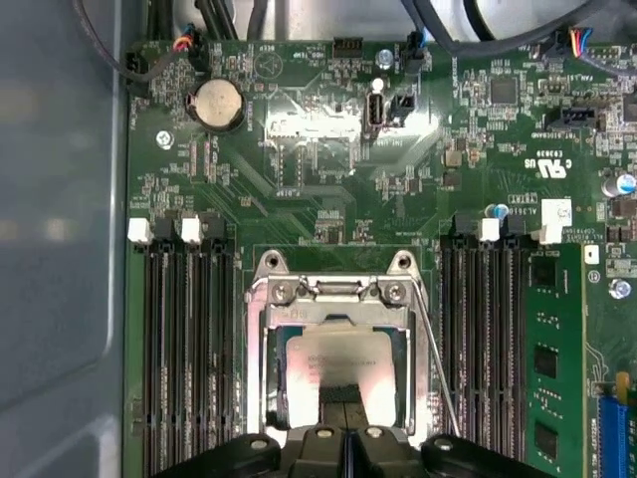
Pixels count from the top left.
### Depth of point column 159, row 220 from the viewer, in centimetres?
About 15.0 cm

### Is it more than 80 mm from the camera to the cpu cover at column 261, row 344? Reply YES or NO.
YES

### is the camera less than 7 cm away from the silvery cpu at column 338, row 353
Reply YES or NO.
NO

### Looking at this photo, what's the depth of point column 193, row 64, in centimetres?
About 16.4 cm

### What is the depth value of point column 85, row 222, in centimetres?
About 14.3 cm

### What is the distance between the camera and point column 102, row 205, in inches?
About 6.1 in

